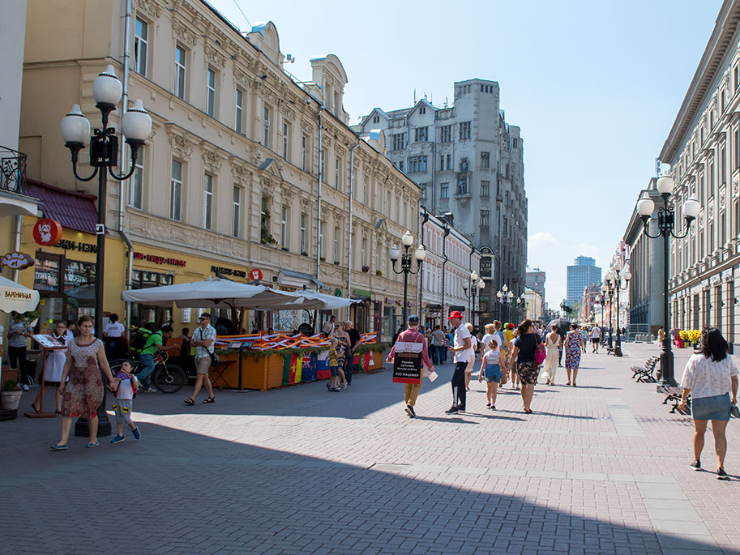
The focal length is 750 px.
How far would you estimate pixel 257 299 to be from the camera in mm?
20248

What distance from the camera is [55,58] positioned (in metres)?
21.6

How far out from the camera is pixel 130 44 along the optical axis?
70.5ft

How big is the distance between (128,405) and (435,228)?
170 feet

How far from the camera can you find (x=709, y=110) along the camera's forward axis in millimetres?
44355

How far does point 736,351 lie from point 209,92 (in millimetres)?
25689

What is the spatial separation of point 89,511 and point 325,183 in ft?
102

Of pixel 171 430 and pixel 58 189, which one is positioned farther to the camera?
pixel 58 189

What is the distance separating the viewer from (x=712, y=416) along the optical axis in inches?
316

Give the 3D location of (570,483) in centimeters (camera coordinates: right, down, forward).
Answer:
(209, 214, 780)

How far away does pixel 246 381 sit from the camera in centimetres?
1793

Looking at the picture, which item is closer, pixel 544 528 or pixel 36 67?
pixel 544 528

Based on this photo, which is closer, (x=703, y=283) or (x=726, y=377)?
(x=726, y=377)

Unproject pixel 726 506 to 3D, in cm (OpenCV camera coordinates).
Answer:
(325, 209, 675)

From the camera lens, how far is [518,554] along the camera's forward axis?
5425 millimetres

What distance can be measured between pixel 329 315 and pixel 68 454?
28.4 metres

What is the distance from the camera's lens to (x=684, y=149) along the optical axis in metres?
55.7

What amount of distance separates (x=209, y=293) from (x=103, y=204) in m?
6.70

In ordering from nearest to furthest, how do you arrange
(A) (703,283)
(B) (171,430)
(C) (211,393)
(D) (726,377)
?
1. (D) (726,377)
2. (B) (171,430)
3. (C) (211,393)
4. (A) (703,283)

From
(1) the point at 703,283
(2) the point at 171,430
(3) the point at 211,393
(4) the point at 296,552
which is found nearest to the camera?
(4) the point at 296,552

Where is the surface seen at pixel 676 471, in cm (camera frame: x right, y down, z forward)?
(344, 219, 834)

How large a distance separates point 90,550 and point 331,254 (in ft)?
107

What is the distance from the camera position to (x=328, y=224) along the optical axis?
37797 mm
